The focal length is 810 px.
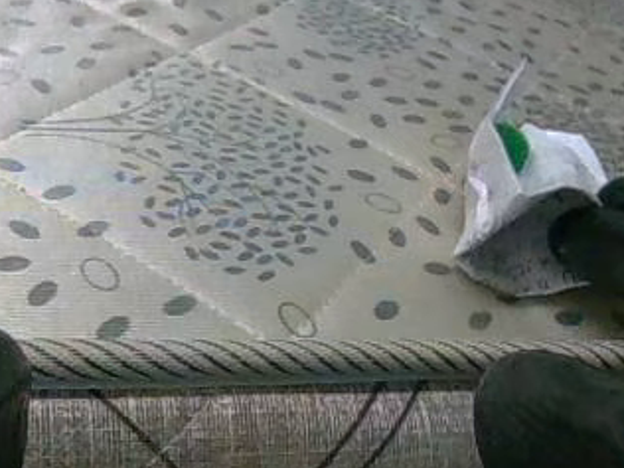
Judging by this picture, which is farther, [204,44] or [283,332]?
[204,44]

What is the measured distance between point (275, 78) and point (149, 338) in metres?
0.139

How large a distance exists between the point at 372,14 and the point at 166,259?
0.194 meters

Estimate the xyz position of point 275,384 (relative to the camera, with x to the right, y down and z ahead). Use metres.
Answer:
(-0.009, 0.035, 0.184)

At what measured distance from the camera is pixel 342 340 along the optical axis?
19.7cm

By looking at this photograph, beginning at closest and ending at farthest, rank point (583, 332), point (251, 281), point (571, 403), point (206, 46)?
point (571, 403) → point (251, 281) → point (583, 332) → point (206, 46)

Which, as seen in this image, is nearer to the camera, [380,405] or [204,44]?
[380,405]

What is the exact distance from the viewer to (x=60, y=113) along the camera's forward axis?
0.785 feet

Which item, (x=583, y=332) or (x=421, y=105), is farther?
(x=421, y=105)

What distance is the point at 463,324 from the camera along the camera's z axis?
0.217 meters

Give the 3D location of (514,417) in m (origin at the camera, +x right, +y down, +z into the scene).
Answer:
(0.024, 0.022, 0.098)

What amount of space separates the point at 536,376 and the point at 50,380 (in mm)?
105

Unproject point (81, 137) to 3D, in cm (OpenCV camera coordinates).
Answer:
(-6.7, -2.8, 23.3)

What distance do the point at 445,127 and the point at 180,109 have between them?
0.314ft

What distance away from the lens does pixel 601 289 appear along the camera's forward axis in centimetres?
24.3

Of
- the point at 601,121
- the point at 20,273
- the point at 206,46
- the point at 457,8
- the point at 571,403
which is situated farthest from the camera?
the point at 457,8

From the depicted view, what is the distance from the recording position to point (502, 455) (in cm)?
10.0

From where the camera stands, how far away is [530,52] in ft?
1.222

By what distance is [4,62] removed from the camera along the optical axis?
0.254 metres

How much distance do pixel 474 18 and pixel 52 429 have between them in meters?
0.290

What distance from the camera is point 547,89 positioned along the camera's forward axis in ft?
1.140

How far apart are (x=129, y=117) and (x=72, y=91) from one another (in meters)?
0.021

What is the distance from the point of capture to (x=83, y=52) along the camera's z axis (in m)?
0.271
